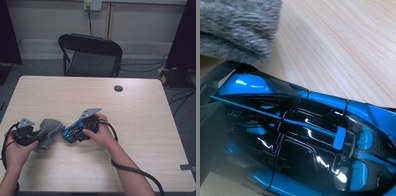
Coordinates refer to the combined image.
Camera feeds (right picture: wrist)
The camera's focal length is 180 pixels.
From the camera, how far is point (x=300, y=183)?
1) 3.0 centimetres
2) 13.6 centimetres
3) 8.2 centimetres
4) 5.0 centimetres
3)
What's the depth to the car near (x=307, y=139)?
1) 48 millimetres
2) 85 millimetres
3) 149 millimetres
2)
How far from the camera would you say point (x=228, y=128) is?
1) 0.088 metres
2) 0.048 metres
1)
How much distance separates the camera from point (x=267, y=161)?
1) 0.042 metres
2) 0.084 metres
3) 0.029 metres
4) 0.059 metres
2)
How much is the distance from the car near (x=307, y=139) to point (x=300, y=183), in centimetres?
2.0 centimetres
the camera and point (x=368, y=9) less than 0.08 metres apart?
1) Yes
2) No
2)
